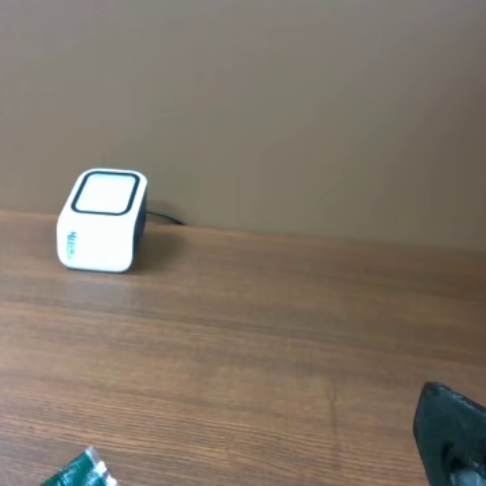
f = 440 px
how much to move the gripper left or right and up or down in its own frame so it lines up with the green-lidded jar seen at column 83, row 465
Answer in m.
0.078 meters left; 0.176 meters down
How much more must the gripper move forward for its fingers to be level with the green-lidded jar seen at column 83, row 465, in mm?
about 122 millimeters
